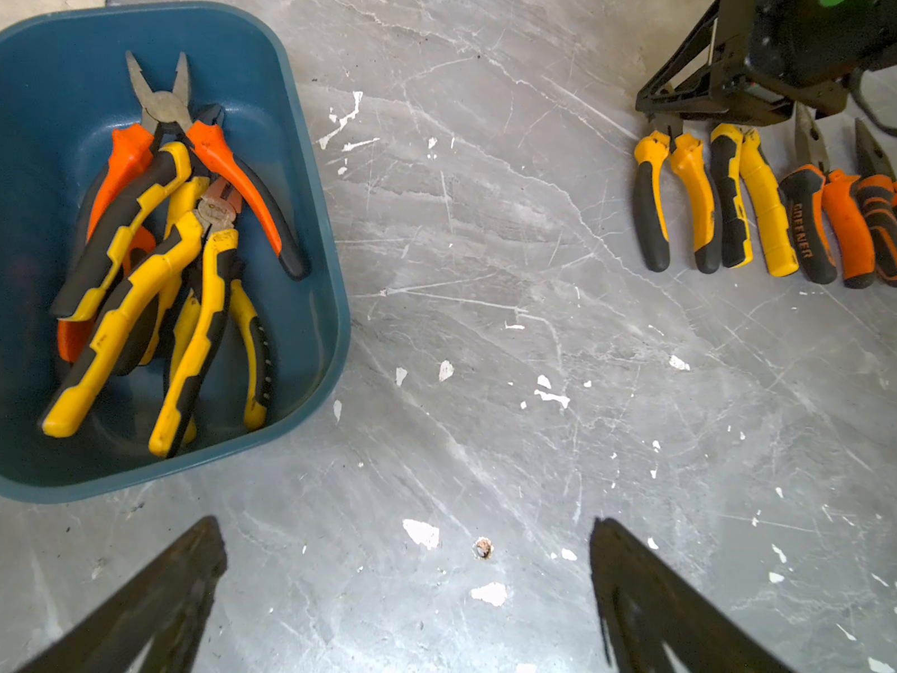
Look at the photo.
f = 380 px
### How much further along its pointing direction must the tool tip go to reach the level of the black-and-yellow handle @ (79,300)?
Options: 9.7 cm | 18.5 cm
9.7 cm

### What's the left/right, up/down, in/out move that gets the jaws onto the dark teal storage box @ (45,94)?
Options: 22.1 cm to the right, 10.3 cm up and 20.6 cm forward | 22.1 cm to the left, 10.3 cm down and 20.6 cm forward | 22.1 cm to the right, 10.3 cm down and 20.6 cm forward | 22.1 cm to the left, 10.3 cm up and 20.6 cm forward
22.1 cm to the left, 10.3 cm up and 20.6 cm forward

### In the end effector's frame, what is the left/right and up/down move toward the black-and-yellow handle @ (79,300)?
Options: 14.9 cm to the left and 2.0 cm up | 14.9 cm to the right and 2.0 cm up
14.9 cm to the left and 2.0 cm up

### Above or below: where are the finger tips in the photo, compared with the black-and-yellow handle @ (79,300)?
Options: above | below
below

